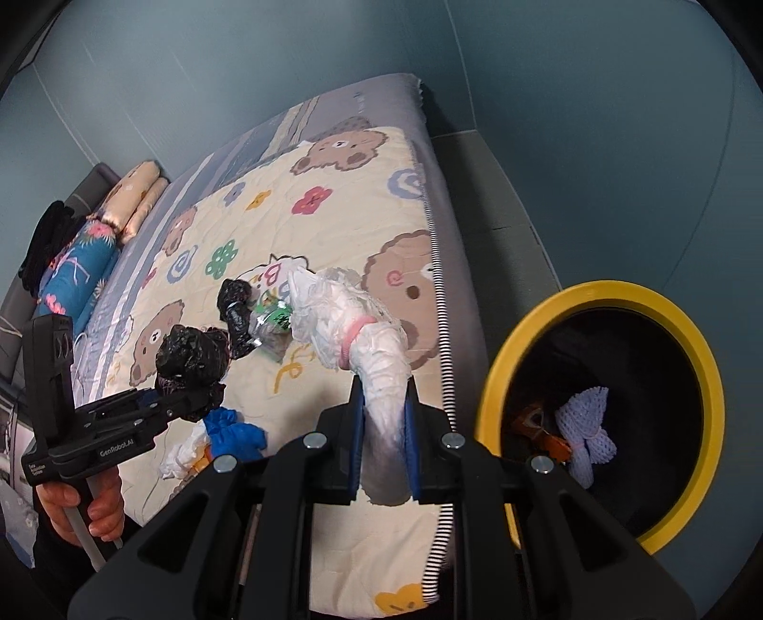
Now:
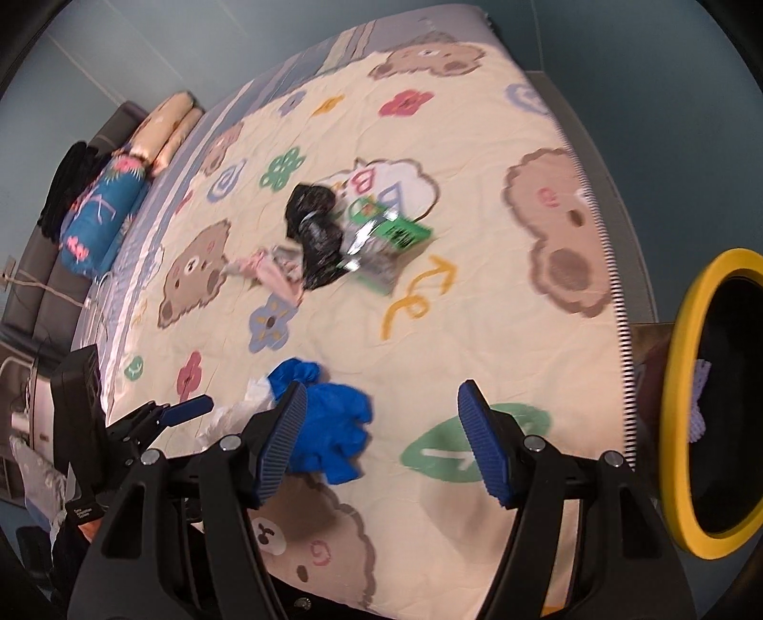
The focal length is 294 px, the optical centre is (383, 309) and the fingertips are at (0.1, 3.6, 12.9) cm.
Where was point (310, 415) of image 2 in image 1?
[227, 442]
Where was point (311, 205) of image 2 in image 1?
[233, 296]
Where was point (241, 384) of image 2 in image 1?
[190, 426]
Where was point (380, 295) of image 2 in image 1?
[274, 363]
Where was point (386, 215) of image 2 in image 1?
[279, 304]
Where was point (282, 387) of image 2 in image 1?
[212, 426]
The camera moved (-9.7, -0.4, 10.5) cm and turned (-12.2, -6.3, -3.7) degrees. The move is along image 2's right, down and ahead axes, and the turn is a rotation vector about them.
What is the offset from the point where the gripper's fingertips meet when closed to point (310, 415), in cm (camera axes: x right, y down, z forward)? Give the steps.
Same point in image 1: (227, 442)
Lens distortion: too large to triangulate
Estimated depth ≈ 21.5 cm
Right of the camera ≈ -5.7 cm
Down from the camera ≈ 8.3 cm
From the fingertips = (right, down, depth) − fingertips = (-5.7, 8.3, 21.5) − (0.1, 3.6, 12.9) = (-5.8, 4.7, 8.6) cm
Is that point where the fingertips would close? no
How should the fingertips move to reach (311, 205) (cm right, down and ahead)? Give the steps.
Same point in image 1: (233, 296)
Lens distortion: too large to triangulate
Estimated depth ≈ 29.9 cm
Right of the camera ≈ -7.8 cm
Down from the camera ≈ -11.3 cm
From the fingertips = (right, down, depth) − fingertips = (-7.8, -11.3, 29.9) − (0.1, 3.6, 12.9) = (-7.9, -14.9, 17.0) cm
Is that point where the fingertips would close? no
